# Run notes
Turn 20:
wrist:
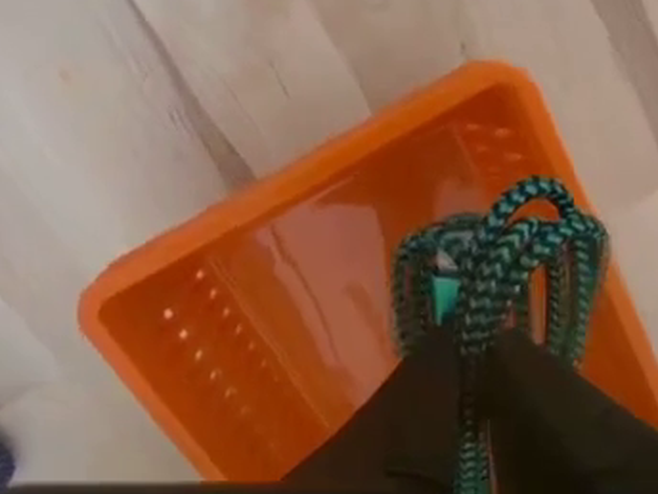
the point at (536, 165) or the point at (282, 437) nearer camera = The point at (536, 165).
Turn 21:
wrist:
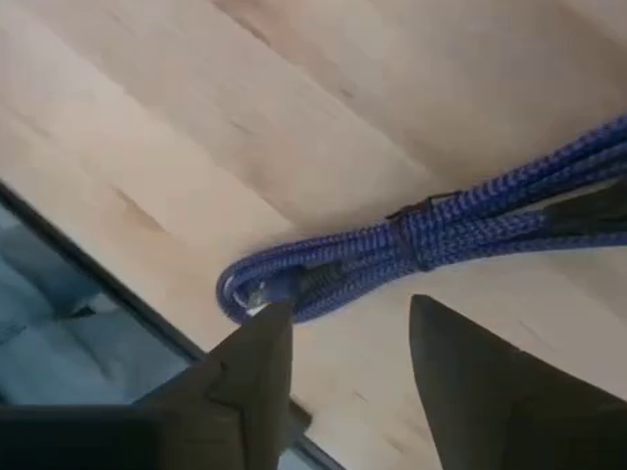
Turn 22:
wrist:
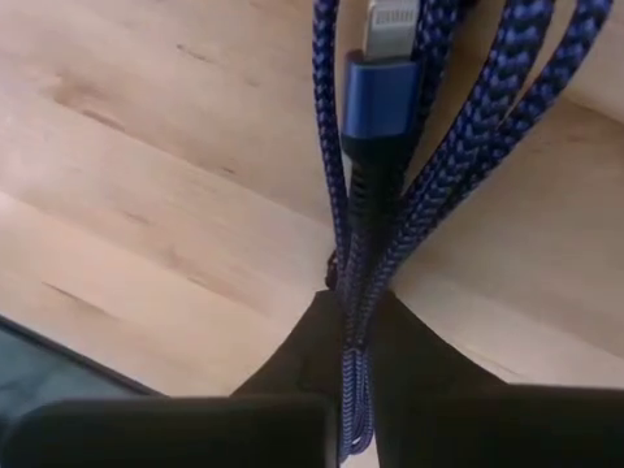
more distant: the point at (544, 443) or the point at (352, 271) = The point at (352, 271).
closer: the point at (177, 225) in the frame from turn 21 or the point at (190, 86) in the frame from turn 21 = The point at (190, 86) in the frame from turn 21.
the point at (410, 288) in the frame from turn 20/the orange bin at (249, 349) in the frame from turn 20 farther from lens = The orange bin at (249, 349) in the frame from turn 20.
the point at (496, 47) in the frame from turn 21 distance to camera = 97 mm.
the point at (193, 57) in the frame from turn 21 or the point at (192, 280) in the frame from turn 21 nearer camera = The point at (193, 57) in the frame from turn 21.
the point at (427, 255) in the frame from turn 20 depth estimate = 114 mm.
